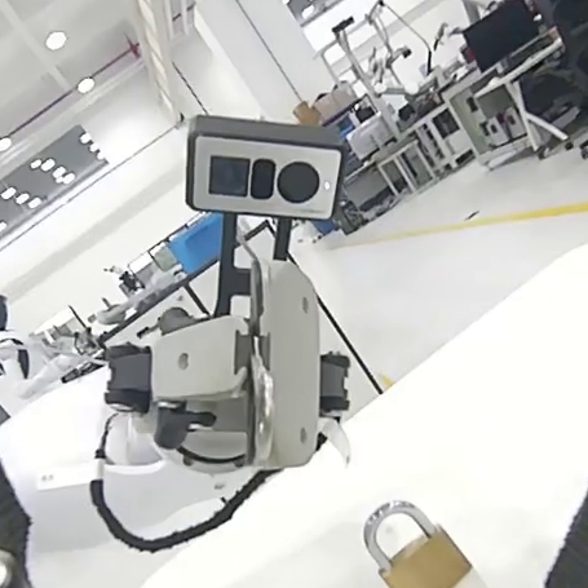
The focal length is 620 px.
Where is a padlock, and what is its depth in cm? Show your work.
Location: (427, 569)
Opposite edges: (381, 576), (439, 528)
Size in the image = √((439 - 381)² + (576 - 528)²) = 75 px
Real size ≈ 4.2 cm
Depth = focal length × real size / size in the image = 620 × 4.2 / 75 = 34.7 cm
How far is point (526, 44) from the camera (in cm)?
378.9
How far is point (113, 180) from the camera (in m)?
5.599
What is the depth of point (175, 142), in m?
5.640
